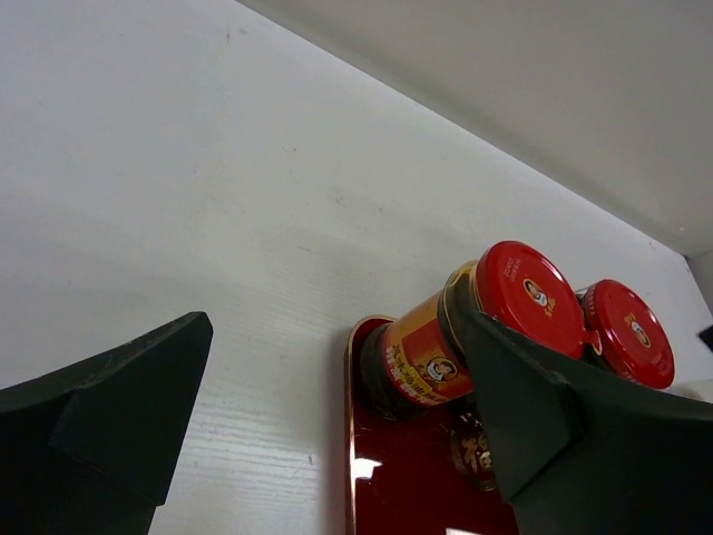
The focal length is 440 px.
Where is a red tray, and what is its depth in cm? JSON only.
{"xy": [407, 487], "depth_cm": 27.5}
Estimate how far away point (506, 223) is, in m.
0.50
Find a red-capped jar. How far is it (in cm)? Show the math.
Location: (412, 361)
Edge pixels: (360, 360), (572, 289)
Span in the image = √((572 - 360)² + (360 - 289)²) = 224 px
Actual span ≈ 13.0 cm
Distance from the camera = focal length · actual span / span in the image = 440 · 13.0 / 224 = 25.5 cm
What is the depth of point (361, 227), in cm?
37.2
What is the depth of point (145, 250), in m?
0.27
